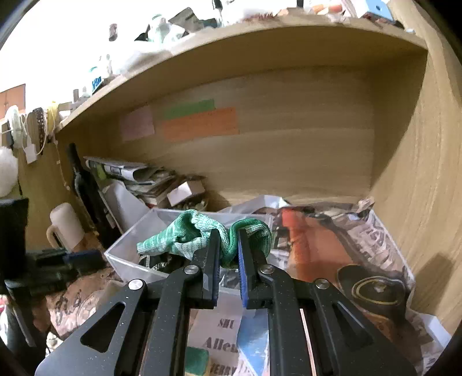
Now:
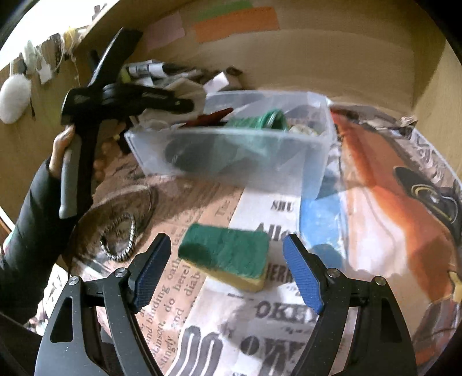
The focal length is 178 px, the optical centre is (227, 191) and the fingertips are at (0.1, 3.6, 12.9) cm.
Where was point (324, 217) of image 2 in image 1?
[258, 332]
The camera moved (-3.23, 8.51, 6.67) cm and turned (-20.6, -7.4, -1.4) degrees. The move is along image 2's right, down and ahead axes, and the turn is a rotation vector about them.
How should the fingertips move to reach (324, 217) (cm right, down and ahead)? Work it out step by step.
Same point in image 1: (258, 332)
Lens distortion: too large to triangulate
Depth ≈ 15.1 cm
Right of the camera ≈ 9.3 cm
Down from the camera ≈ 2.5 cm
From the fingertips = (right, down, depth) - fingertips = (9.3, 2.5, 15.1) - (0.1, 3.6, 12.9) = (9.2, -1.1, 2.2) cm
If I closed now, would that point be between the fingertips? no
